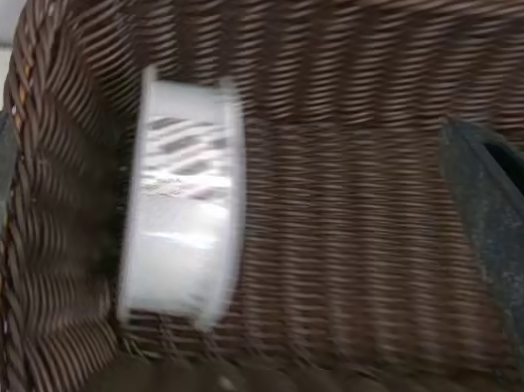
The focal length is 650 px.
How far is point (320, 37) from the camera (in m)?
0.297
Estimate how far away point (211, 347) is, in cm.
31.9
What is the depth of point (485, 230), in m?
0.108
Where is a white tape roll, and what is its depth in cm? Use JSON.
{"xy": [182, 209], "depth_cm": 23.7}
